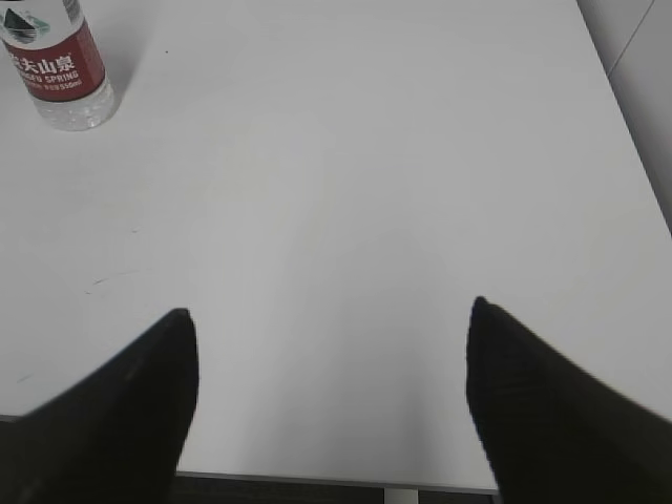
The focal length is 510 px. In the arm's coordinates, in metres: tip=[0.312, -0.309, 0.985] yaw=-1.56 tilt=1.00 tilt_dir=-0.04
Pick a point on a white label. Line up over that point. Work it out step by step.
White label: pixel (34, 25)
Going straight down, the gripper lands at: (296, 472)
Offset right in the picture ≈ -0.180 m
Offset up in the picture ≈ 0.253 m
Picture right, in the arm's axes = (cos(yaw), sin(yaw)) = (cos(-1.56), sin(-1.56)) = (0.011, -1.000)
Picture up, in the arm's axes = (-sin(yaw), cos(yaw)) = (1.000, 0.011)
Move = offset right · picture right + offset up · picture up = -0.180 · (0.011, -1.000) + 0.253 · (1.000, 0.011) = (0.251, 0.183) m
New position = tip + move = (0.312, -0.309) + (0.251, 0.183) = (0.563, -0.126) m
Length of the move = √(0.251² + 0.183²) = 0.311 m
Lined up before the move (within 0.02 m)? 0.311 ≥ 0.02, so no
